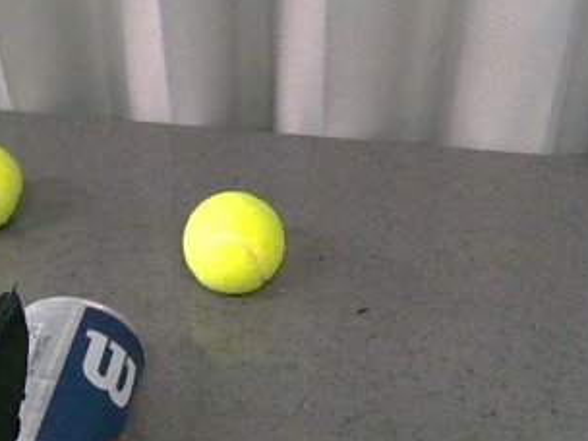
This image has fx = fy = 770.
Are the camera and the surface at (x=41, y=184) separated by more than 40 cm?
yep
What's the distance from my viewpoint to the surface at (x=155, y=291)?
52.9 cm
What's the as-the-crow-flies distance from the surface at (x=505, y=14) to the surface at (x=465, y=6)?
3.4 cm
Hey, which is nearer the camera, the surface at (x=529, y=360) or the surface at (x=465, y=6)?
the surface at (x=529, y=360)
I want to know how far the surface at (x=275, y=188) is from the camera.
63.5 cm
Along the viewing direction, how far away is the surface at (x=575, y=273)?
56.1 cm
